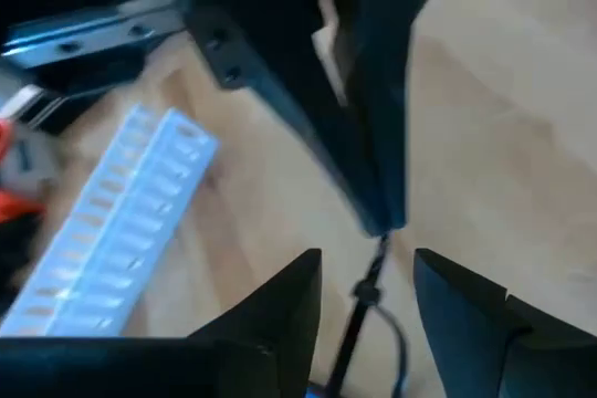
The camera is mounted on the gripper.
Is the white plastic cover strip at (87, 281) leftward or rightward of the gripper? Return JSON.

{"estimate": "left"}

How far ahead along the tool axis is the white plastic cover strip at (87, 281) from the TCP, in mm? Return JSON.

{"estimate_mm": 95}

